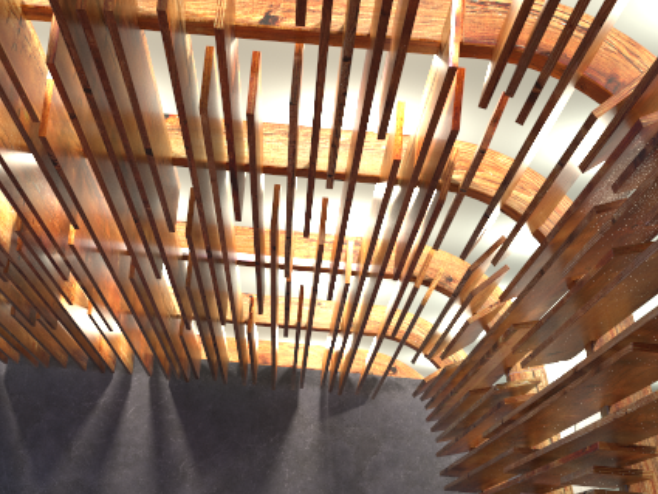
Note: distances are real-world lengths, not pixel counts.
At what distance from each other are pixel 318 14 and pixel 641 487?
7.20 feet

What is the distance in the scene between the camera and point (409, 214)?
5528mm

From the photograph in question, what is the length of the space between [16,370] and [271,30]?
6.57 meters

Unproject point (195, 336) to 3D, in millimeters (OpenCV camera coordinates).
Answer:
(-894, 596, 9109)

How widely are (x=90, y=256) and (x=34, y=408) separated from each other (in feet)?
12.0

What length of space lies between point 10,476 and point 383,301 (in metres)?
2.95

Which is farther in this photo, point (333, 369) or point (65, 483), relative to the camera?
point (65, 483)

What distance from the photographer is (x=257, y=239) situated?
18.3 ft

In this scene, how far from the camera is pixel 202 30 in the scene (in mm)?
3928

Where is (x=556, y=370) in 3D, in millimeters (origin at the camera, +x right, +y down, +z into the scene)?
(1684, 911, 10220)

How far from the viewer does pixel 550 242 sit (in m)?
4.60

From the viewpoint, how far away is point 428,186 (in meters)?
4.72

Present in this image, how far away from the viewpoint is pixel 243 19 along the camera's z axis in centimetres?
387

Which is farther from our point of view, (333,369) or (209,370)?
(209,370)

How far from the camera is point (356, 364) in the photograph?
10032 millimetres

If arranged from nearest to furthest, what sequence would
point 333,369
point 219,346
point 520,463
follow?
point 520,463, point 219,346, point 333,369

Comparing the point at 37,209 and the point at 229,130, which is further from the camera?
the point at 37,209

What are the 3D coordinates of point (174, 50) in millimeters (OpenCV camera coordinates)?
(-421, -534, 3648)

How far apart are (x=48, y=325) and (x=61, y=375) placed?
1.77 metres

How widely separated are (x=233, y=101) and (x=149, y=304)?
135 inches

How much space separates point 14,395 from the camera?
9876 mm

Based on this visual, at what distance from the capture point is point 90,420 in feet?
32.3

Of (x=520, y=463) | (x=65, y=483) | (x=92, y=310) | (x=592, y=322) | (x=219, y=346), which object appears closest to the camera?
(x=592, y=322)
